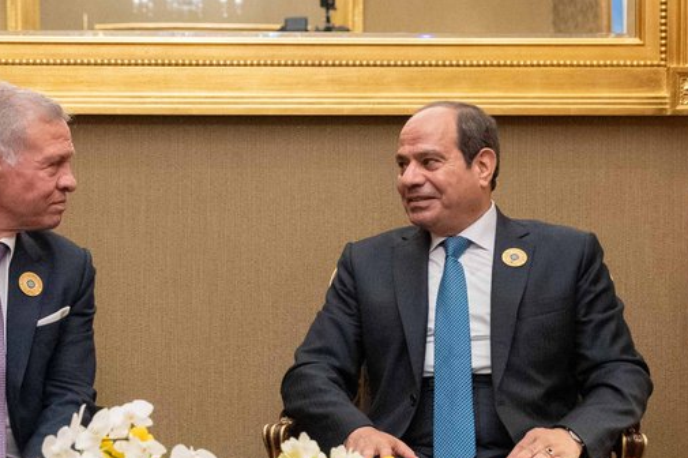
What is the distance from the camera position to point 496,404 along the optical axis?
11.2 feet

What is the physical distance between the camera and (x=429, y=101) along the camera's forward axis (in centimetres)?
409

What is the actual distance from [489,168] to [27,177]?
1038 mm

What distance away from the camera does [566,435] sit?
10.8 ft

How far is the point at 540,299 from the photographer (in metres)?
3.51

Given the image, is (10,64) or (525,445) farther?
(10,64)

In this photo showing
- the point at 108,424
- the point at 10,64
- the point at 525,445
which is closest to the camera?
the point at 108,424

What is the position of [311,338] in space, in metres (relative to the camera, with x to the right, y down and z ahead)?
(-0.07, 0.25, 3.61)

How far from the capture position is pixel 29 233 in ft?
11.3

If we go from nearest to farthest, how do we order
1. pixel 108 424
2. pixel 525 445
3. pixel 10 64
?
pixel 108 424, pixel 525 445, pixel 10 64

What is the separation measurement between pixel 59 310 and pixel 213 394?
2.62 ft

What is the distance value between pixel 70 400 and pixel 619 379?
1178mm

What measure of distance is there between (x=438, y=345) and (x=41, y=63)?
1.30m

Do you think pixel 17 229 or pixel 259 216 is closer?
pixel 17 229

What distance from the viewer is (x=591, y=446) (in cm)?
329

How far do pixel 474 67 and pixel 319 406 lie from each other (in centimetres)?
112

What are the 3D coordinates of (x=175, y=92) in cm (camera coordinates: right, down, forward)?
(-43, -35, 403)

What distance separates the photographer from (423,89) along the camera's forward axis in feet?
13.5

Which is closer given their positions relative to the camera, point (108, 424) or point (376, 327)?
point (108, 424)

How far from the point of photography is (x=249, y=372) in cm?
407

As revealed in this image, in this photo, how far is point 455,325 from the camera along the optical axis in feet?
11.4

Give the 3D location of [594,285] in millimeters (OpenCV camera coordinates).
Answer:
(553, 126, 3560)

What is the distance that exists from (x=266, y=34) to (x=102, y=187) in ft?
1.89
